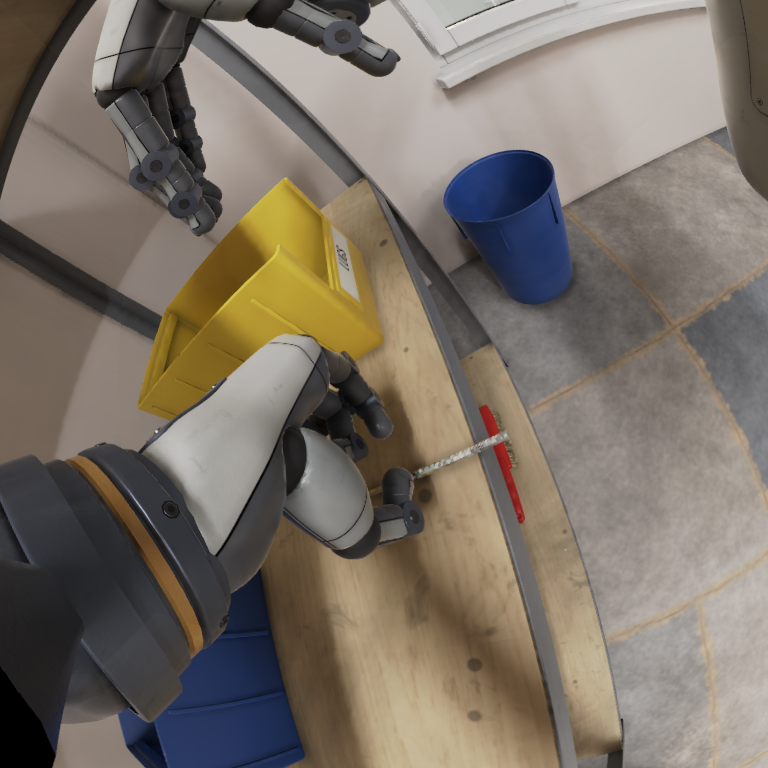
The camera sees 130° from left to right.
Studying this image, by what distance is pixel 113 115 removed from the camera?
0.254ft

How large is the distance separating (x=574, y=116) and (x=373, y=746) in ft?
4.525

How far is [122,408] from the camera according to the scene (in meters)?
0.470

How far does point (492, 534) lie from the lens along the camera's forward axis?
0.176 meters

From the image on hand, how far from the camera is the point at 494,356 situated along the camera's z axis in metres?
0.853

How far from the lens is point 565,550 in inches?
22.56

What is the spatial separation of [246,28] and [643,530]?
4.828 feet

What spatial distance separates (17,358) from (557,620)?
43.34 inches

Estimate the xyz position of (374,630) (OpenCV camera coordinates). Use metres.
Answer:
(-0.006, 0.168, 0.189)

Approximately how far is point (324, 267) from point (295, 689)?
42.9 centimetres

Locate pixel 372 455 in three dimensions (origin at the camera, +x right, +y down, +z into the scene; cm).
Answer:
(-0.9, 5.3, 24.9)

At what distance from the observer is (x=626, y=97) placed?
0.619 m

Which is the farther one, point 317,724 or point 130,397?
point 130,397

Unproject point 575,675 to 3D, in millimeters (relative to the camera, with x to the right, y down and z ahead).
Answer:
(394, 600, 430)

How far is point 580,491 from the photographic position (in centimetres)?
68.4

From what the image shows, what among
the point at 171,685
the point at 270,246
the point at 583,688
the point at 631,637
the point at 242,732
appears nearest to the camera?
the point at 171,685

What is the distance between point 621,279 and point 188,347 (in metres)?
1.057

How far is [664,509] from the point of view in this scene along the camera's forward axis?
54.2 cm

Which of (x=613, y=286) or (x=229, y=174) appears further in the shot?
(x=613, y=286)

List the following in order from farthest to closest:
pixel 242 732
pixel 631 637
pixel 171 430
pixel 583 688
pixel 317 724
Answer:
pixel 631 637
pixel 583 688
pixel 317 724
pixel 242 732
pixel 171 430

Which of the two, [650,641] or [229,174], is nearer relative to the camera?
[650,641]

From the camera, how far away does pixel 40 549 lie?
27 millimetres

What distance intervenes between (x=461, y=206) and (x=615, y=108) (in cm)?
71.1
